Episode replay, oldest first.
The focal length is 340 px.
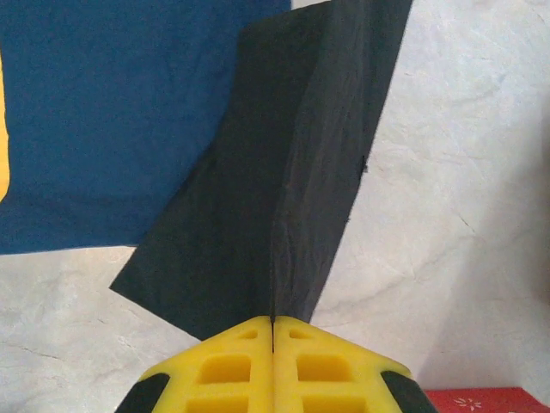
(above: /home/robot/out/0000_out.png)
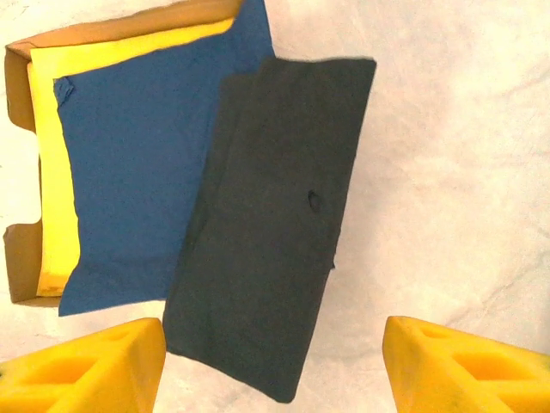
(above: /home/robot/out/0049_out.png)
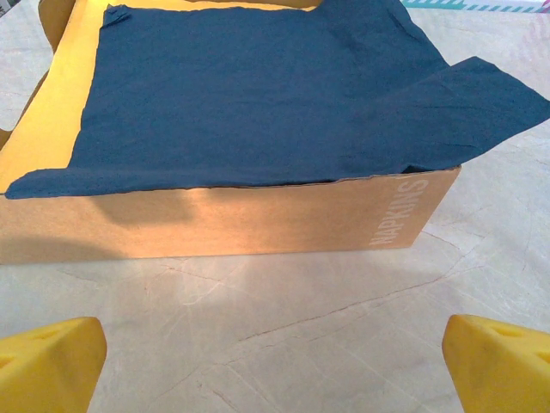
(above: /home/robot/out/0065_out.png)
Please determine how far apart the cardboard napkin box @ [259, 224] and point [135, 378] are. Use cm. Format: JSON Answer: {"result_cm": 7.8}
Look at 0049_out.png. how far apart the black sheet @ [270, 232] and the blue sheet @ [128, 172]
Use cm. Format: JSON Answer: {"result_cm": 13.6}
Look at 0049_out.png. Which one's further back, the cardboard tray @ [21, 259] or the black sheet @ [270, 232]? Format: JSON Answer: {"result": "cardboard tray"}
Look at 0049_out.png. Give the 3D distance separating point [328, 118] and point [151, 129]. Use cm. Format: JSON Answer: {"result_cm": 14.8}
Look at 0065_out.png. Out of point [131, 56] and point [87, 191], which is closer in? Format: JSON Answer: {"result": "point [87, 191]"}
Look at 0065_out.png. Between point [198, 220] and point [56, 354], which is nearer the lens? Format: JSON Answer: {"result": "point [56, 354]"}
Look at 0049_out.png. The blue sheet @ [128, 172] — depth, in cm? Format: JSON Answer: {"result_cm": 26.8}
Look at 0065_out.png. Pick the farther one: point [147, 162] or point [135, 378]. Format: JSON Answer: {"result": "point [147, 162]"}
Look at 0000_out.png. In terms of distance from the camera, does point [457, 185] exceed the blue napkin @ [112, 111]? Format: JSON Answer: {"result": true}
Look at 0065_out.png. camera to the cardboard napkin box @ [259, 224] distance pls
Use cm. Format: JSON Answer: {"result_cm": 14.2}
